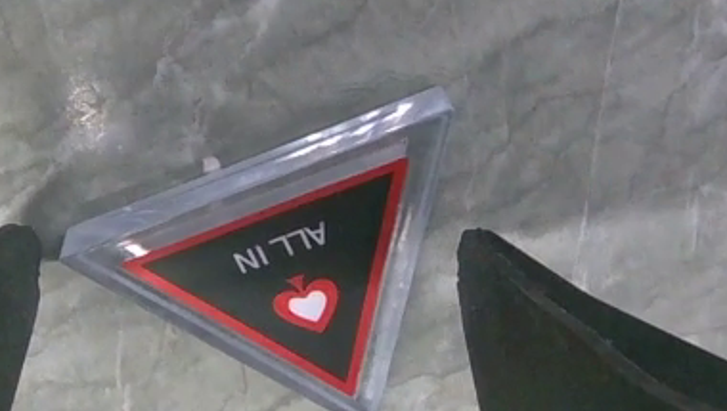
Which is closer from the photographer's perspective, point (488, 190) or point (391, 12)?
point (391, 12)

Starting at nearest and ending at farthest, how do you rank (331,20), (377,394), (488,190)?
1. (331,20)
2. (488,190)
3. (377,394)

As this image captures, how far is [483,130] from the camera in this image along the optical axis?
15.0 cm

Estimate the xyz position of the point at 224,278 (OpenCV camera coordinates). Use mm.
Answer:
(-26, 13, 155)

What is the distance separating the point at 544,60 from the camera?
0.144 metres

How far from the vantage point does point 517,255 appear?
0.431 feet

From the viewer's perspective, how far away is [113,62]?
133 mm

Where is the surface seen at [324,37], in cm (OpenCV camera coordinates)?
(-0.7, -2.8, 13.6)

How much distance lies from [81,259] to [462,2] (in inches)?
3.26

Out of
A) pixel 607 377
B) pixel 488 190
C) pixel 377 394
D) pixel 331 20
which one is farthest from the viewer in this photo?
pixel 377 394

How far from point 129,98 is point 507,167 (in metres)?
0.069

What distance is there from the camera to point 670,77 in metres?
0.150

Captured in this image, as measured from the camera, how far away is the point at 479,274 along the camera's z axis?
137 millimetres

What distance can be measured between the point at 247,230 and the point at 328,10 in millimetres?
43

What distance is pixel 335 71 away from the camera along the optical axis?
14.0cm

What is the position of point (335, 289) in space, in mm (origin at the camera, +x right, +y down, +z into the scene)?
(-6, 16, 159)

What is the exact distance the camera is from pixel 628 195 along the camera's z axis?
16.2 cm

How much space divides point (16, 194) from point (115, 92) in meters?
0.027

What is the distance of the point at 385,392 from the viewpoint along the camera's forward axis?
180 mm

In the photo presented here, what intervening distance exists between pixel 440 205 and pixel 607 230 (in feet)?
0.110

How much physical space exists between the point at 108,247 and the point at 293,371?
0.152 ft

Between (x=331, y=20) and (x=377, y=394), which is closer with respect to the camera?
(x=331, y=20)

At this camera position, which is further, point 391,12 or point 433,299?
point 433,299
